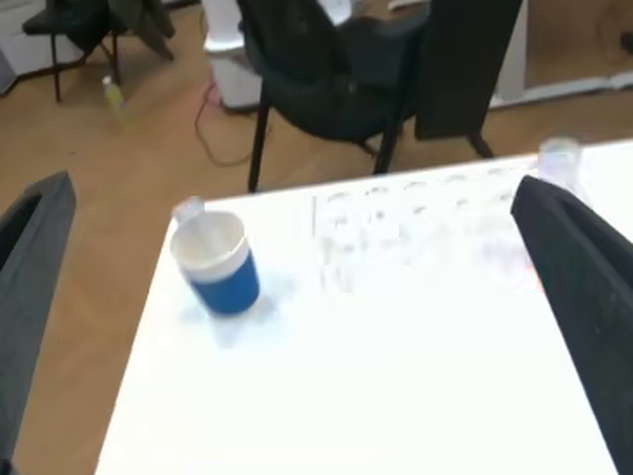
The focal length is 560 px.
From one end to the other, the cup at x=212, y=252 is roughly 10.7 cm.
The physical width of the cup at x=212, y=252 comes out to 6.2 cm.
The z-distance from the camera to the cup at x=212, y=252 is 54.4 cm.
